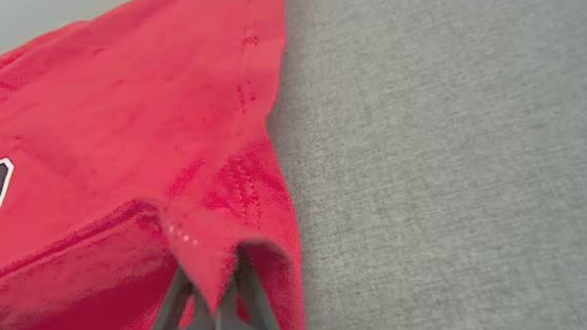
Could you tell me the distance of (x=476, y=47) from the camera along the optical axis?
0.187m

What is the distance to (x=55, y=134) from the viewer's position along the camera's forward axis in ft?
0.702

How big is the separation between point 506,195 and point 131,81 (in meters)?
0.160

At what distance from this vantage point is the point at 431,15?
20.6 centimetres

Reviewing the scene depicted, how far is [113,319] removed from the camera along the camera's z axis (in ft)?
0.454

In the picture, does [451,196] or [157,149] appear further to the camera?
[157,149]

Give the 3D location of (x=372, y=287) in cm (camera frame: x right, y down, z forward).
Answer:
(2.1, 3.3, 13.9)

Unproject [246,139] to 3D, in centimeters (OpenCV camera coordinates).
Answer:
(-1.5, -0.8, 16.4)

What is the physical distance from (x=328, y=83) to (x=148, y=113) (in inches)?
2.87

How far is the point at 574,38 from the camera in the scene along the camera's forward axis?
0.177 metres

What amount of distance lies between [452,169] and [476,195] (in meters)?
0.011

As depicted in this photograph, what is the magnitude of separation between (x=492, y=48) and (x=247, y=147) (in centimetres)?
8.9

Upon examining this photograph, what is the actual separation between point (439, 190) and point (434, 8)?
0.086m

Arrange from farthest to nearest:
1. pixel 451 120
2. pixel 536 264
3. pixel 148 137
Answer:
1. pixel 148 137
2. pixel 451 120
3. pixel 536 264

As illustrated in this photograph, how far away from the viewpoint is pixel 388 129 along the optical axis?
0.174 metres

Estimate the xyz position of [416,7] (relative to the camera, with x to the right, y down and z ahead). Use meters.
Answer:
(0.046, -0.060, 0.212)

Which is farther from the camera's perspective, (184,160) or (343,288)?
(184,160)

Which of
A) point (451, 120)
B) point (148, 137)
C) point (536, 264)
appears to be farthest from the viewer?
point (148, 137)

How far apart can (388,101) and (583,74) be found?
5.5 centimetres

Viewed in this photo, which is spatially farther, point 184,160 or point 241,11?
point 241,11

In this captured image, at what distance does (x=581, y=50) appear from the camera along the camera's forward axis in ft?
0.567

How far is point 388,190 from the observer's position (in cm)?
15.7

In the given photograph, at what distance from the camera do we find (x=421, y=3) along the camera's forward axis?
0.213 metres
